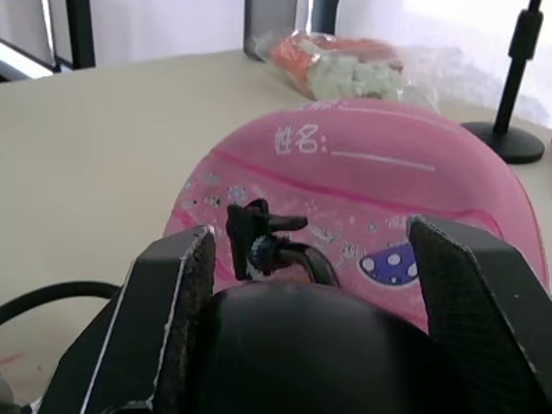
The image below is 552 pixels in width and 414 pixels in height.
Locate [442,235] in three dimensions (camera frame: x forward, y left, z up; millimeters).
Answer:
(83, -25, -4)

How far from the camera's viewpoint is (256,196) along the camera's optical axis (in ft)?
0.974

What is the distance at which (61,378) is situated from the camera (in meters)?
0.061

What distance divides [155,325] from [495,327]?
0.041 metres

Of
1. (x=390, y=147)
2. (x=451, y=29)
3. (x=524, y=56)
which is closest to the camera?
(x=390, y=147)

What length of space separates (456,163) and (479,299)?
185mm

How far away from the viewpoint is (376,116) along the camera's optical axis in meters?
0.270

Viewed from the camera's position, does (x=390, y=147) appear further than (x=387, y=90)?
No

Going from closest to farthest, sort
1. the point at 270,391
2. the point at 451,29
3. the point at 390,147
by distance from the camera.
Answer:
1. the point at 270,391
2. the point at 390,147
3. the point at 451,29

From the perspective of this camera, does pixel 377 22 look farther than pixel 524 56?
Yes

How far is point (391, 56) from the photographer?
74.3 centimetres

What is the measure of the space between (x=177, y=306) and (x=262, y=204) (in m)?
0.169

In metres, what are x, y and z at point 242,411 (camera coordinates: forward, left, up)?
(0.063, 0.004, -0.024)

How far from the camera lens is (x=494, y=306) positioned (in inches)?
2.61

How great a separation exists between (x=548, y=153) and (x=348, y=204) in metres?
0.481

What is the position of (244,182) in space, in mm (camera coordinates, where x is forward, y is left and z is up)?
(304, 18, 14)

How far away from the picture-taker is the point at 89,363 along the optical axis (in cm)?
6.1

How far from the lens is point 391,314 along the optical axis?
0.084 meters

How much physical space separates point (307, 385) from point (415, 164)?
7.93 inches

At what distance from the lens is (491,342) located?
66 mm

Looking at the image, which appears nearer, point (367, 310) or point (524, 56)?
point (367, 310)

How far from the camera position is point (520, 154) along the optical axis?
621 mm

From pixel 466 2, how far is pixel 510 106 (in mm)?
351
